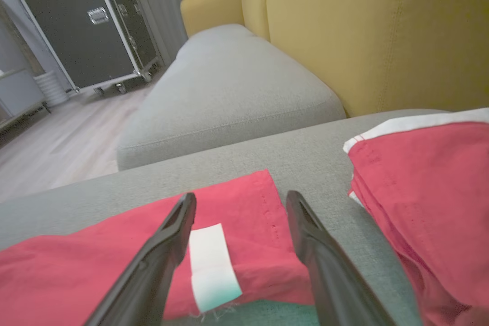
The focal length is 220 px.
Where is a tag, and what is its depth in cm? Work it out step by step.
Pixel: (210, 263)
Edges: (191, 273), (230, 261)
Size in the image = sqrt((230 - 191)^2 + (273 - 261)^2) = 41 px
True size ≈ 2.6 cm
Distance from the camera = focal length * true size / size in the image = 220 * 2.6 / 41 = 14.0 cm
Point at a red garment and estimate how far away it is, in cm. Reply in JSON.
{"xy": [83, 266], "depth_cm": 17.4}
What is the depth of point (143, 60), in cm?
236.5
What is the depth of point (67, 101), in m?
2.69
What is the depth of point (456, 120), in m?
0.16
